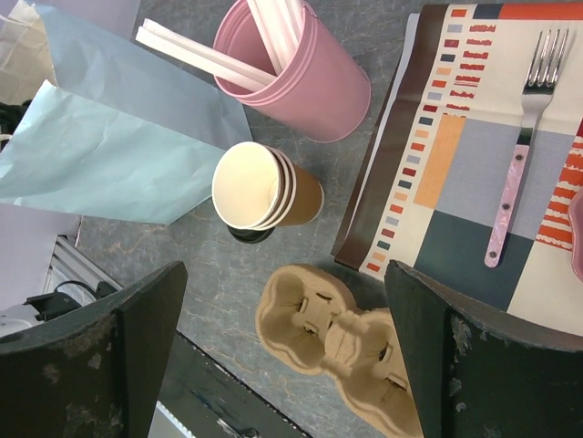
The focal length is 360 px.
How far ahead of your fingertips is the placemat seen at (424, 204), counting only the way the gripper faces? Use metres.
Answer: 0.174 m
How far do I shift left or right to line up with the placemat? Use metres.
Answer: 0.145 m to the right
